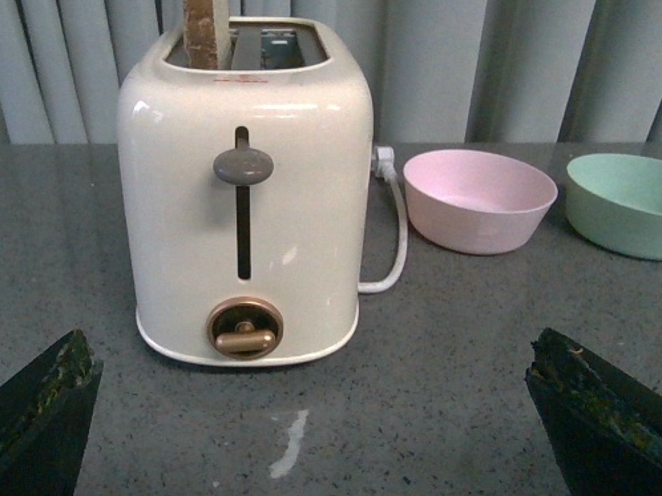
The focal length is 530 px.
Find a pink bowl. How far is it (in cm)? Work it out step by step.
Pixel: (497, 217)
Edges: (406, 191), (543, 214)
Apparent size = sqrt((543 - 406)**2 + (214 - 191)**2) = 139 px
Real size ~ 10.0 cm
Distance from the camera = focal length * real size / apparent size = 530 * 10.0 / 139 = 38.1 cm
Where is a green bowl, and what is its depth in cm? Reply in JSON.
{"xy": [609, 218], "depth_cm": 40.1}
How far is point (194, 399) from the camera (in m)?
0.287
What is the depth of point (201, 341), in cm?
27.6
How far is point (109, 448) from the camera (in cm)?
25.9
